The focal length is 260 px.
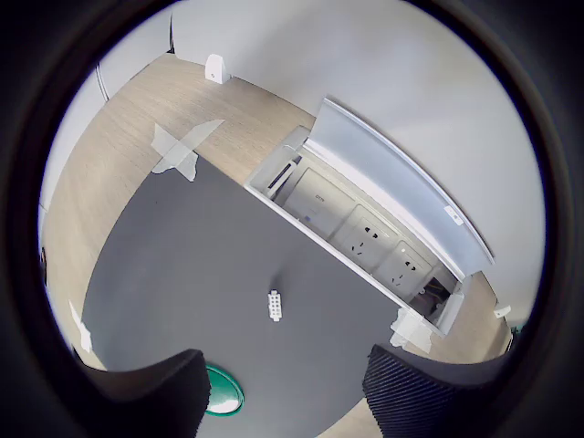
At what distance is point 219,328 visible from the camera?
0.242 meters

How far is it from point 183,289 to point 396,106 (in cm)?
28.8

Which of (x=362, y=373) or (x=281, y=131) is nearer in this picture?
(x=362, y=373)

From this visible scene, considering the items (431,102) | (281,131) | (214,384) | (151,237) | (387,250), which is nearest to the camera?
(431,102)

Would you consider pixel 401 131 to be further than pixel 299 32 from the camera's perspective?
Yes

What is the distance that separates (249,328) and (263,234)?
0.333 ft

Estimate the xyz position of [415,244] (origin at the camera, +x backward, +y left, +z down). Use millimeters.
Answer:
(-372, -194, 29)

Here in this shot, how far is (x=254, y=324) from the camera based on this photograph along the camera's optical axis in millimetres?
249

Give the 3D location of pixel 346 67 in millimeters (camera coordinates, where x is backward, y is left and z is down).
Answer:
(-193, -50, -154)

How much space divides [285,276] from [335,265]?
5.5cm

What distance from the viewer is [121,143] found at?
0.280 m

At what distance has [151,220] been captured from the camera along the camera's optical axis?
10.27 inches

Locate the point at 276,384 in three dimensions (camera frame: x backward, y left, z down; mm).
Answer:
(-232, 21, 178)

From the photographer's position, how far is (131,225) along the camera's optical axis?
0.837 ft

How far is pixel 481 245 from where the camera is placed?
0.232 metres

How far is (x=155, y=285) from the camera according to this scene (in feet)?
0.799

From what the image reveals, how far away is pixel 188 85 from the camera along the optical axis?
1.044ft

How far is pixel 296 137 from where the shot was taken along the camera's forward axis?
310 millimetres

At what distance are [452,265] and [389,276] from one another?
121 millimetres

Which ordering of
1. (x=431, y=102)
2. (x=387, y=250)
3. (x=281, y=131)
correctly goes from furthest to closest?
(x=387, y=250), (x=281, y=131), (x=431, y=102)

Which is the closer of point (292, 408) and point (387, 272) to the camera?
point (292, 408)

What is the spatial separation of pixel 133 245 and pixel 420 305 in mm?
462

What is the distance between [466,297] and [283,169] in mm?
336
